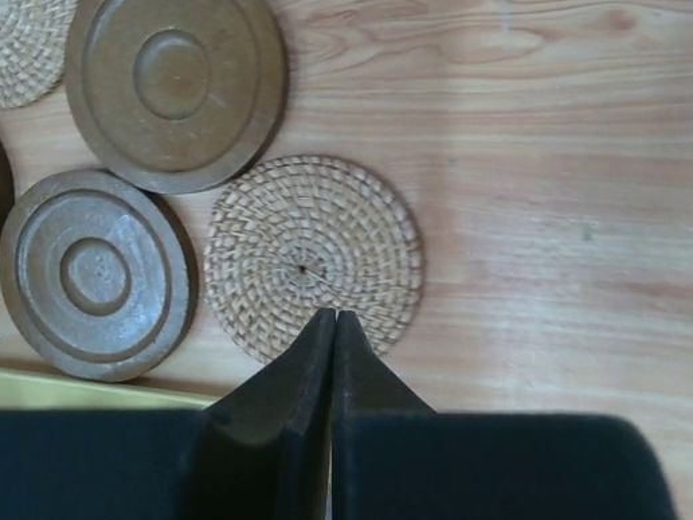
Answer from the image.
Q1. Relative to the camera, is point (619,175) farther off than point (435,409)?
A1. no

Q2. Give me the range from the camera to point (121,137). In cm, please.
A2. 25.4

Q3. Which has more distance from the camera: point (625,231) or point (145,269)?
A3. point (145,269)

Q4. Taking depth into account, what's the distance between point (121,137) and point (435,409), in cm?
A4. 20.0

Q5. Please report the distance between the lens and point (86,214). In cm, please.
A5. 26.8

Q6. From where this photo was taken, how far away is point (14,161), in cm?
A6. 27.7

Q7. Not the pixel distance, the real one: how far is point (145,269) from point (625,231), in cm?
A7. 22.8

